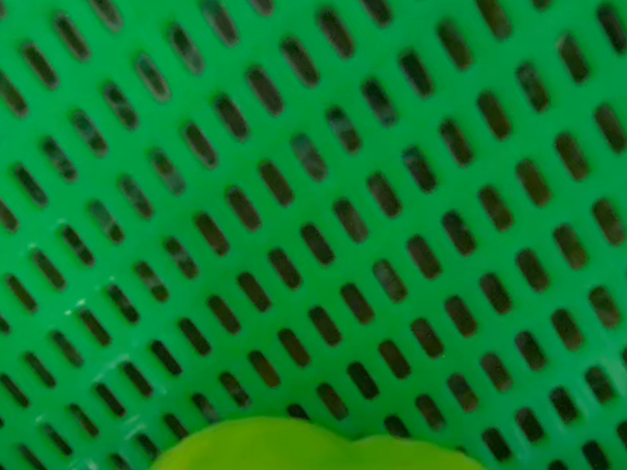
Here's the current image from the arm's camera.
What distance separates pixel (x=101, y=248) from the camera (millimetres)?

88 mm

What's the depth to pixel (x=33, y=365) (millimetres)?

92 mm

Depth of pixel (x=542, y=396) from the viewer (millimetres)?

91 mm

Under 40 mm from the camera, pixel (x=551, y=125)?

no

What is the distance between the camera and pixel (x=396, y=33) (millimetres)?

84 mm

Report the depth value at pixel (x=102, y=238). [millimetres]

88 mm

